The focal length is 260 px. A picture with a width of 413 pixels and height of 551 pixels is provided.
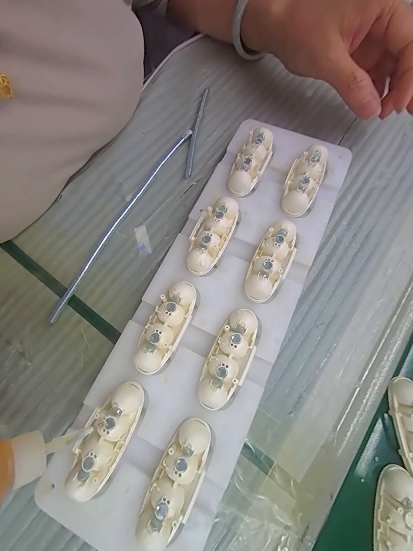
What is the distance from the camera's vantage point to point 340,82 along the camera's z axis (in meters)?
0.20

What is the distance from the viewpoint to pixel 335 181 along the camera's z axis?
0.21 meters

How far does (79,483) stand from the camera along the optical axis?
0.453ft

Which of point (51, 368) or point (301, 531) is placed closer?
point (301, 531)

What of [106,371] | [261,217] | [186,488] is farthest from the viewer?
[261,217]

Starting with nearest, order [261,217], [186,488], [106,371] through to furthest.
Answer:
[186,488], [106,371], [261,217]

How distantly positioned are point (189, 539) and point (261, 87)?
14.71 inches

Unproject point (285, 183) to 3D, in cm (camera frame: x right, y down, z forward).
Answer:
(6.2, -7.3, 20.7)

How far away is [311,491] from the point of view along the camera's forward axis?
0.16 meters

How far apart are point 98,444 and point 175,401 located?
0.05m

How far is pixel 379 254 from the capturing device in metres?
0.21

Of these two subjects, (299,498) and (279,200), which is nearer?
(299,498)

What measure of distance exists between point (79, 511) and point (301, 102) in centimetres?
37.0

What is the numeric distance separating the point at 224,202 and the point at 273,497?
194mm

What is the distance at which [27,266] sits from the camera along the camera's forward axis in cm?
22.0

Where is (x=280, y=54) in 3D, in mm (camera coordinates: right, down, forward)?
(68, -202, 239)

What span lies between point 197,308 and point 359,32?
0.23 m

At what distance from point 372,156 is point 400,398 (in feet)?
0.66

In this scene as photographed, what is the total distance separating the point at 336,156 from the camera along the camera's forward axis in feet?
0.72

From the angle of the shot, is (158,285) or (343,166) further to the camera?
(343,166)

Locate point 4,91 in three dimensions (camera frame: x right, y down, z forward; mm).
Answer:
(-120, -109, 153)

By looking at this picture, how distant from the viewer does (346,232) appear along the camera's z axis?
217 millimetres

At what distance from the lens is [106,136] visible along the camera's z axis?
8.79 inches
